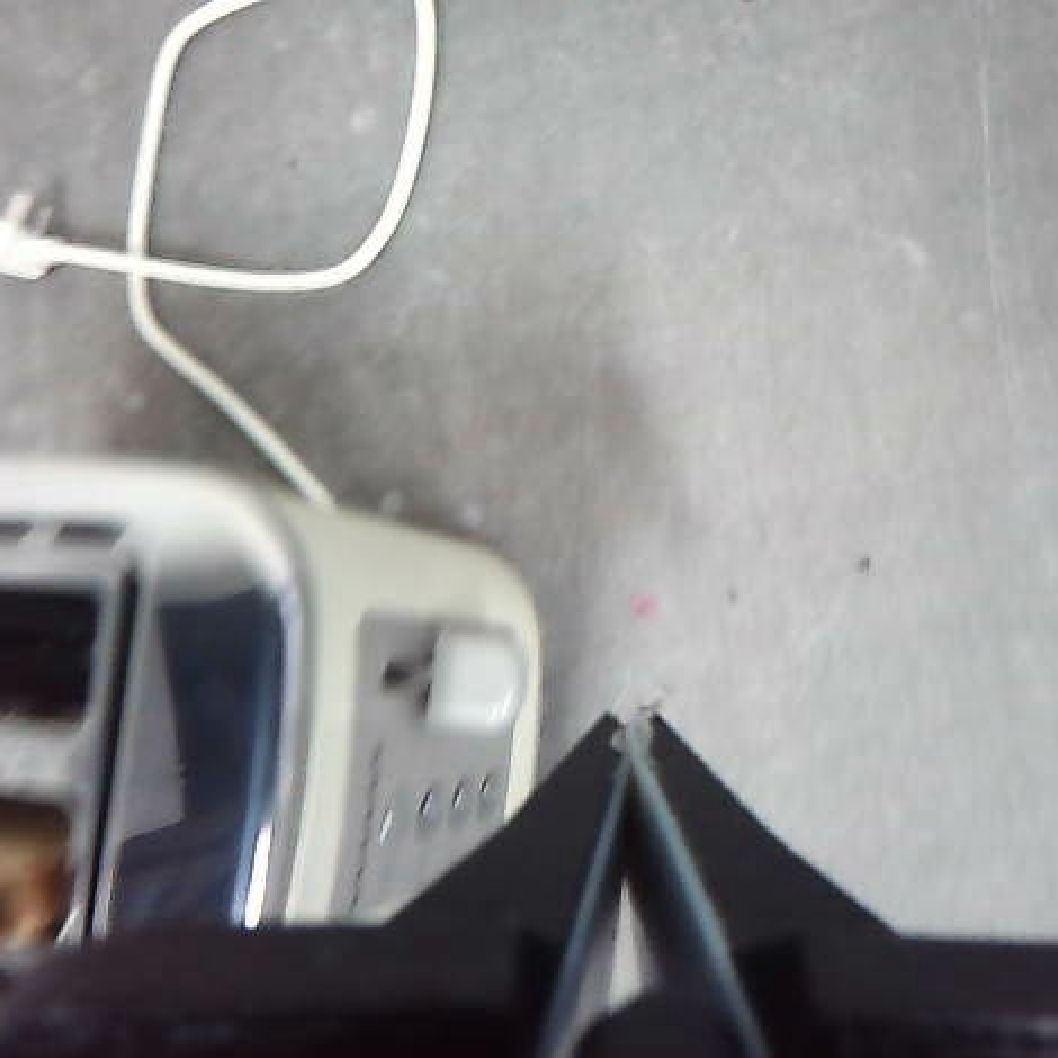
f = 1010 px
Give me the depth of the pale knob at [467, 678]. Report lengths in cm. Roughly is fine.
About 30 centimeters
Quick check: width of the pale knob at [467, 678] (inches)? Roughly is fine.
About 1 inch
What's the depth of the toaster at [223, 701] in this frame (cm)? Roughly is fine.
About 25 centimeters
